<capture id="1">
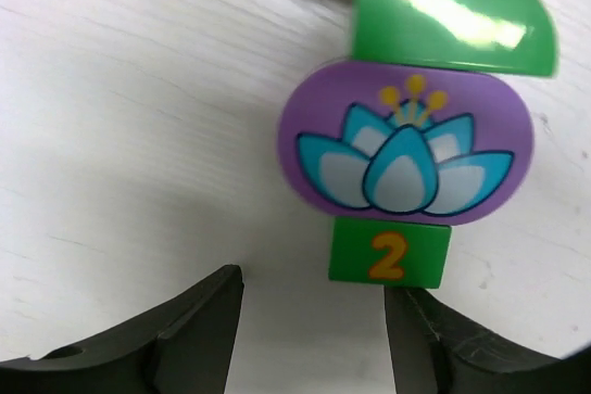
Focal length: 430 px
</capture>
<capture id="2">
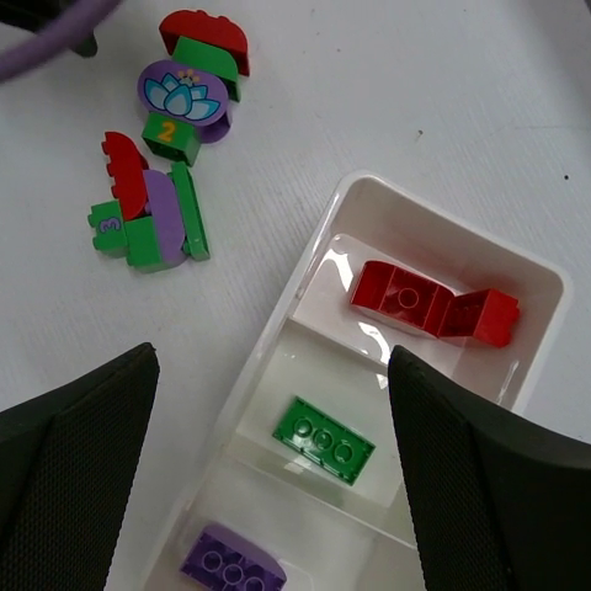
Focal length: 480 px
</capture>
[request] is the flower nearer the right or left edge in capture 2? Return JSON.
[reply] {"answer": "left"}
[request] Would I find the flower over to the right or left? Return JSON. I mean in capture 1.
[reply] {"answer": "right"}
